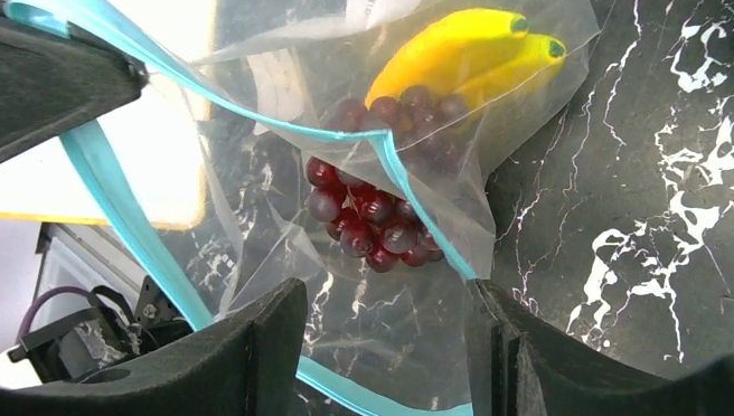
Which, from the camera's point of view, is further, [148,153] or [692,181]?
[148,153]

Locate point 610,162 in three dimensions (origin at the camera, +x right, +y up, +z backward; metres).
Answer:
(0.157, 0.029, -0.300)

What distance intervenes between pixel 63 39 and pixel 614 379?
14.9cm

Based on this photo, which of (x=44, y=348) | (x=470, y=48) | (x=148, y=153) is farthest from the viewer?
(x=148, y=153)

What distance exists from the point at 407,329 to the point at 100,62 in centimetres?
29.7

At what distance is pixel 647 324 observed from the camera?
0.939ft

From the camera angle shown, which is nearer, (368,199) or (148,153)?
(368,199)

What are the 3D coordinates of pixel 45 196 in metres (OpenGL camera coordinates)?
(-0.285, 0.010, -0.457)

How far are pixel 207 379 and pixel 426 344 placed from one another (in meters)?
0.314

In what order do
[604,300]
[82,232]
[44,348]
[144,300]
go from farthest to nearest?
[82,232]
[144,300]
[44,348]
[604,300]

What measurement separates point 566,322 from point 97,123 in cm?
28.6

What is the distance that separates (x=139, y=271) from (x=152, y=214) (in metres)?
0.140

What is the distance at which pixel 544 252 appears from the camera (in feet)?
1.056

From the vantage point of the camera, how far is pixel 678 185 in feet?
0.915

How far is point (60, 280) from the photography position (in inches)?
25.74

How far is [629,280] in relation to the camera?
293 millimetres

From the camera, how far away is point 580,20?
30.8 centimetres

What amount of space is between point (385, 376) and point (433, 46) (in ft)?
0.846

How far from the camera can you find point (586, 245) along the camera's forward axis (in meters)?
0.307

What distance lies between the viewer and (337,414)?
0.418 meters

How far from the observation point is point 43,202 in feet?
1.500

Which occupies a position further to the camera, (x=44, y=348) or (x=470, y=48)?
(x=44, y=348)

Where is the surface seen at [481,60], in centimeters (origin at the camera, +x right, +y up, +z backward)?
(6.3, 8.0, -26.4)
